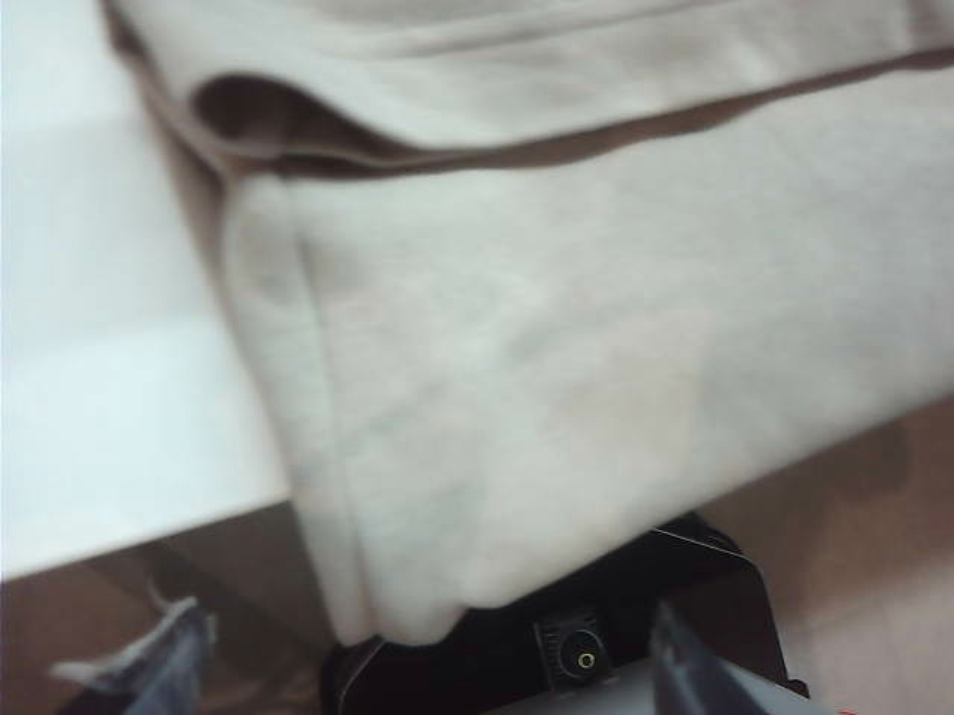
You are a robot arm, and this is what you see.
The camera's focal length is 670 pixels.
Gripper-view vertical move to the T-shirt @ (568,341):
up
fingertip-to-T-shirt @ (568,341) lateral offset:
2.6 centimeters to the right
